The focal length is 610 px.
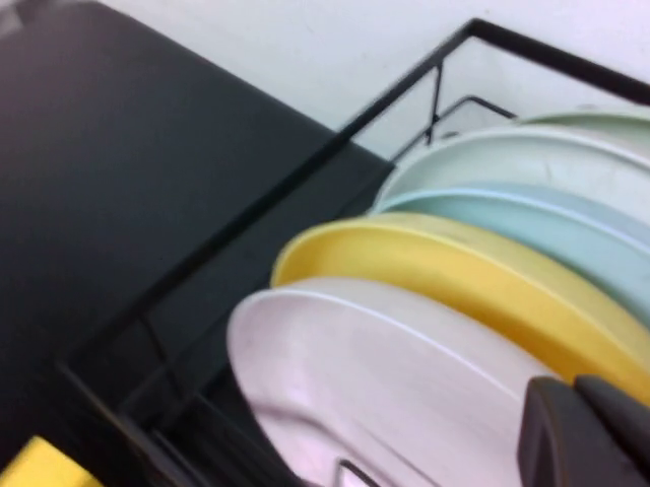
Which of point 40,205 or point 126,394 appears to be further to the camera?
point 40,205

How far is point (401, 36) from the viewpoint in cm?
44.8

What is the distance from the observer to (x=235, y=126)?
50.0 centimetres

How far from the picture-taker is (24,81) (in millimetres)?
541

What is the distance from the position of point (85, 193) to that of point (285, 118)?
0.17m

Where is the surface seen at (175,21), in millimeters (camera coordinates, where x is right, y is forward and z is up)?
(-141, 596, 226)

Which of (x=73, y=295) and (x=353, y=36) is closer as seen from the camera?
(x=73, y=295)

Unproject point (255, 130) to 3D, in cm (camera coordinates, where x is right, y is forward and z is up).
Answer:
(-5.4, 49.7, 10.3)

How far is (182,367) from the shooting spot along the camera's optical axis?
36.8cm

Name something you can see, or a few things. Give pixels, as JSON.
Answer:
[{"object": "plate", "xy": [376, 375]}]

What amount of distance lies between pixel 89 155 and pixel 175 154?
0.219 feet

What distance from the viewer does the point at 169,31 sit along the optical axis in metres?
0.59

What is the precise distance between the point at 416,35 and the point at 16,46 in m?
0.37

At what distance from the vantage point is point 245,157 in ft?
1.57

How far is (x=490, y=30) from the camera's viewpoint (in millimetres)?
373

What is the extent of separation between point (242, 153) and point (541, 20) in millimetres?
231

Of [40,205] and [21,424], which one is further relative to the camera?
[40,205]

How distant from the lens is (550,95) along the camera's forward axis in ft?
1.33
